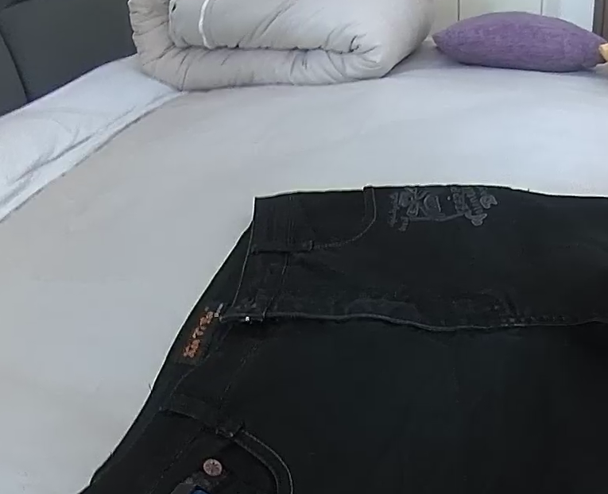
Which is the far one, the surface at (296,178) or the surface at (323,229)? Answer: surface at (296,178)
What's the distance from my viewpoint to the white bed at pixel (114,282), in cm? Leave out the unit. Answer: 48.4
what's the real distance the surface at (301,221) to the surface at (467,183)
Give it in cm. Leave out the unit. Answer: 20.7
